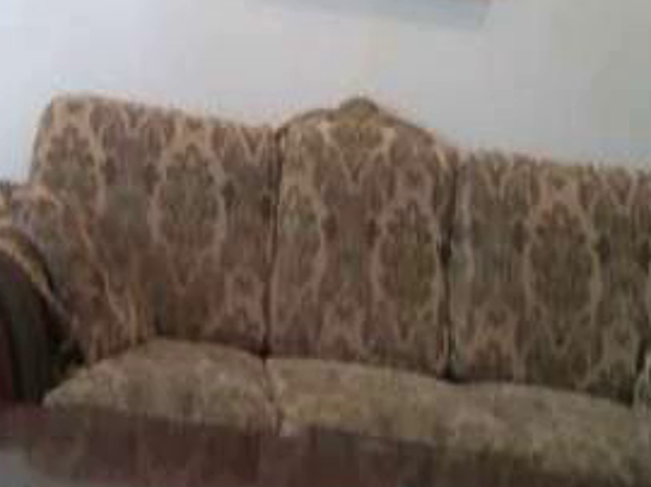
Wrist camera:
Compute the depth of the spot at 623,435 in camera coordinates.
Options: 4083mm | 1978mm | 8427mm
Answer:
1978mm
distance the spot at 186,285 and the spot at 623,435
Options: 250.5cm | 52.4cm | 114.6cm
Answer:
114.6cm
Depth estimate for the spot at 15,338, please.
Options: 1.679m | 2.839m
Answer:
1.679m
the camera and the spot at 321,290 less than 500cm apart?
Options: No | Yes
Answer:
Yes
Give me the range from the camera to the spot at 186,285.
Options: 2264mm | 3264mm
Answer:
2264mm
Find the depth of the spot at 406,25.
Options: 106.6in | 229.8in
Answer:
106.6in
